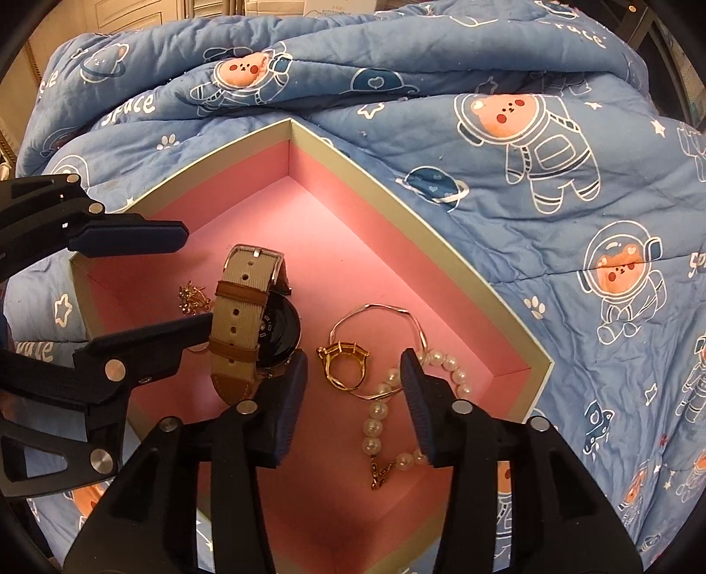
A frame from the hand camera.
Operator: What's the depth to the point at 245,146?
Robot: Approx. 130 mm.
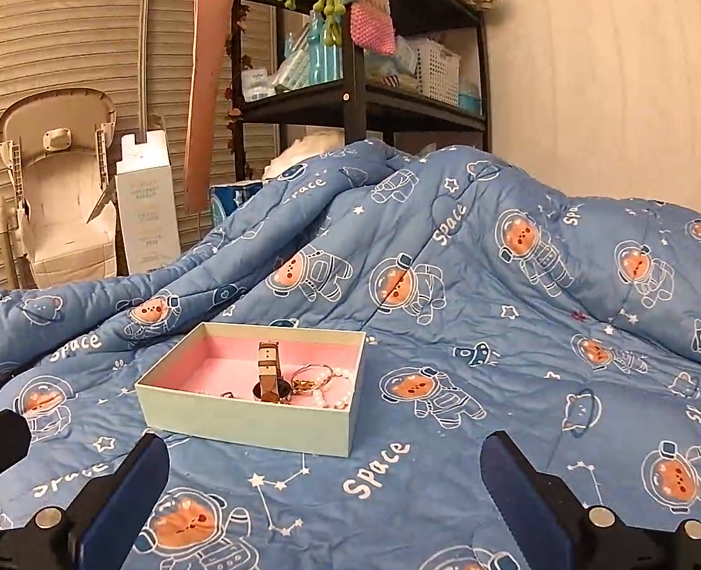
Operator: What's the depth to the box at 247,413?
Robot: Approx. 298 mm.
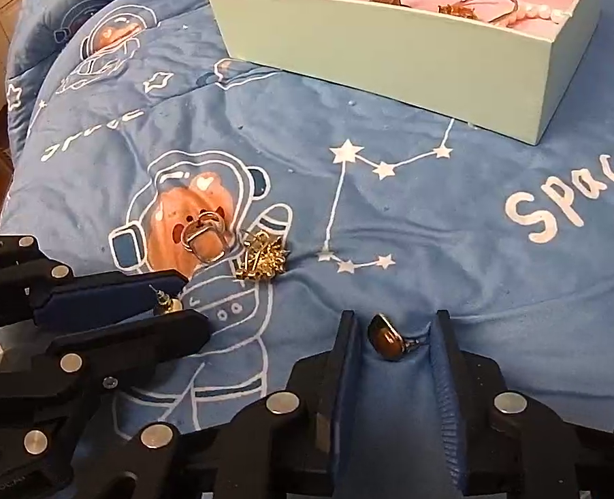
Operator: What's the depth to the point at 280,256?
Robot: Approx. 141 mm.
